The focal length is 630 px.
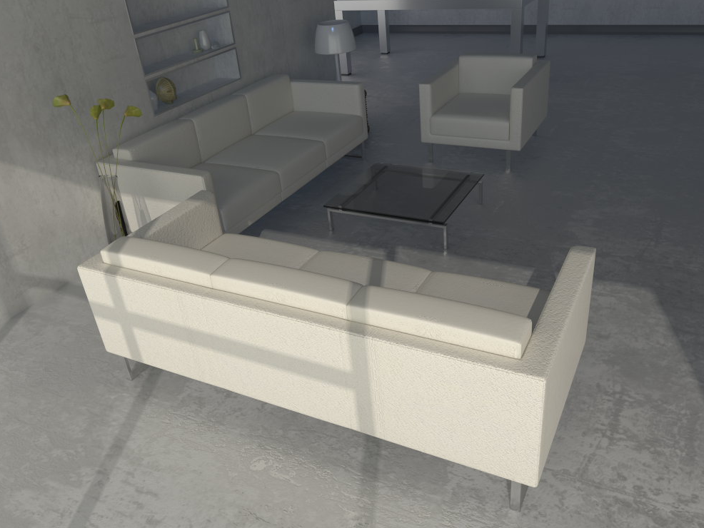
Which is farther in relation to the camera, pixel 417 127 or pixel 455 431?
pixel 417 127

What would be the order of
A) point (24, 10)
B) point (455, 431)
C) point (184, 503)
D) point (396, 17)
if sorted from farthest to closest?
point (396, 17)
point (24, 10)
point (184, 503)
point (455, 431)

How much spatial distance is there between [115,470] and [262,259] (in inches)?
42.1

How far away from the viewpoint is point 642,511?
203cm

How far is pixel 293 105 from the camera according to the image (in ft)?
16.4

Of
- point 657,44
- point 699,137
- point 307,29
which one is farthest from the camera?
point 657,44

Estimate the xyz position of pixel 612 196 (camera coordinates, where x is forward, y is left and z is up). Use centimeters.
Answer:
(401, -165, 43)

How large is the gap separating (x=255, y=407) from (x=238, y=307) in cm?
60

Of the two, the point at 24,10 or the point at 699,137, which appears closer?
the point at 24,10

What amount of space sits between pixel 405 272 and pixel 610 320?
1.00 m

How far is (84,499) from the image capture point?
2289 mm

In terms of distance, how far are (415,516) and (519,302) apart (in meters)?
0.88

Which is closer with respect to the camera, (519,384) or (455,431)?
(519,384)

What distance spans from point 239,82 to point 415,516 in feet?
11.8

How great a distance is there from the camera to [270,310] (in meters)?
2.16

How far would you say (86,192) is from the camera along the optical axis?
145 inches

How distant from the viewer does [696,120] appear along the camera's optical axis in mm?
5048

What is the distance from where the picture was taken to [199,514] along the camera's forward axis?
85.9 inches

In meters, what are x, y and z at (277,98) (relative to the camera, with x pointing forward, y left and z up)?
(4.78, 0.56, 1.25)

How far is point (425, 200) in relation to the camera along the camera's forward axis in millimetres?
3761

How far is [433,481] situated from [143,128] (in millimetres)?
2882

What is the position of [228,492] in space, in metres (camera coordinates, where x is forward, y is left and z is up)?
(2.25, 0.44, -0.81)

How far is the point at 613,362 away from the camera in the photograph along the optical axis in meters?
2.66
